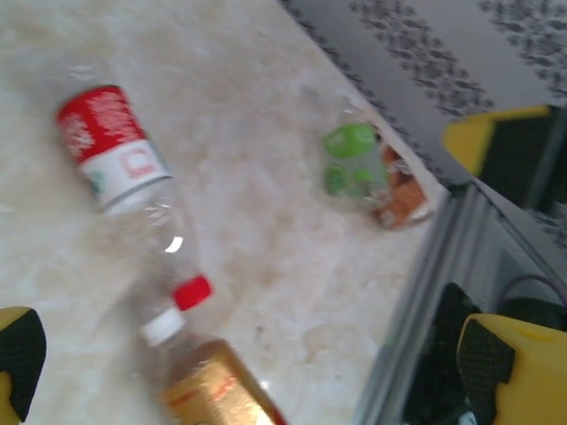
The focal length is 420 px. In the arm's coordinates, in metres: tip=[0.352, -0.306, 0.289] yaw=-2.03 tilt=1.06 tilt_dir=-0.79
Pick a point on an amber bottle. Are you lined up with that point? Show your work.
Amber bottle: at (217, 394)
Spot straight below the gripper: (57, 386)
Gap right in the image ≈ 0.095 m
Gap up in the image ≈ -0.003 m
Image right, in the arm's axes = (cos(yaw), sin(yaw)) = (cos(-2.03), sin(-2.03)) = (-0.443, -0.896)
Image up, in the arm's axes = (-sin(yaw), cos(yaw)) = (0.896, -0.443)
Move = gap right × image right + gap up × image up = 0.095 × (-0.443, -0.896) + (-0.003) × (0.896, -0.443) = (-0.045, -0.084) m
Goal = tip + move = (0.352, -0.306) + (-0.045, -0.084) = (0.307, -0.390) m
Distance to move = √((-0.045)² + (-0.084)²) = 0.095 m
Lined up (within 0.02 m)? 0.095 ≥ 0.02, so no
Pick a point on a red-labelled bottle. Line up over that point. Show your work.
Red-labelled bottle: at (110, 144)
Spot straight below the gripper: (57, 386)
Gap right in the image ≈ -0.008 m (measured in the arm's xy plane; from this camera angle, the point appears right of the landing spot)
Gap up in the image ≈ 0.167 m
Image right, in the arm's axes = (cos(yaw), sin(yaw)) = (cos(-2.03), sin(-2.03)) = (-0.443, -0.896)
Image up, in the arm's axes = (-sin(yaw), cos(yaw)) = (0.896, -0.443)
Move = gap right × image right + gap up × image up = -0.008 × (-0.443, -0.896) + 0.167 × (0.896, -0.443) = (0.153, -0.067) m
Goal = tip + move = (0.352, -0.306) + (0.153, -0.067) = (0.505, -0.373) m
Distance to move = √(0.153² + (-0.067)²) = 0.167 m
Lined up to begin with (within 0.02 m)? 0.167 ≥ 0.02, so no
